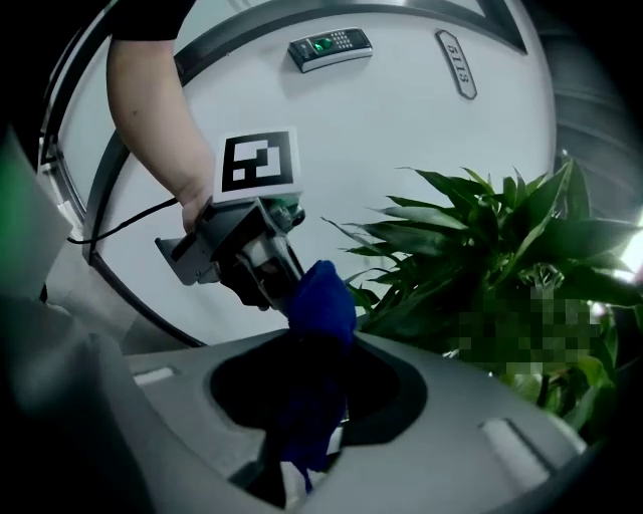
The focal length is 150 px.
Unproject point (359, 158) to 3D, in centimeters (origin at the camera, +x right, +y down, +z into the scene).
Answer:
(9.3, -25.7, 34.5)

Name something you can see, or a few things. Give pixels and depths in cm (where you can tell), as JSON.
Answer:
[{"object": "blue cloth", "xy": [322, 297], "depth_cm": 8.2}, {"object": "keypad", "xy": [329, 46]}]

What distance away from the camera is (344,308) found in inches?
3.34

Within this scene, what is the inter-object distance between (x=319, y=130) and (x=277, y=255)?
0.356 meters

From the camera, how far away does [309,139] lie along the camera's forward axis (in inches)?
12.05

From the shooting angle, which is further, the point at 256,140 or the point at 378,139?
the point at 378,139

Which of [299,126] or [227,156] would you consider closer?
[227,156]

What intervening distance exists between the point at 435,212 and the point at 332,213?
28.0cm

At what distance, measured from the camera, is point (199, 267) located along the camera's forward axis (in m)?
0.107

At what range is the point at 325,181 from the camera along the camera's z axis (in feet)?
1.209

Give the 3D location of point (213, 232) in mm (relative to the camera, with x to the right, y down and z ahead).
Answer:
(-77, -18, 92)

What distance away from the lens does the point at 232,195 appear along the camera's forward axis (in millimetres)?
86

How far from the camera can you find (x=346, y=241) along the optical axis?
479 mm

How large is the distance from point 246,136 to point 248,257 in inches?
3.59

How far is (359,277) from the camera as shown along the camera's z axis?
0.566m

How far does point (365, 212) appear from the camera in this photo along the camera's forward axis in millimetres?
433

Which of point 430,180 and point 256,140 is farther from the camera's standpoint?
point 430,180
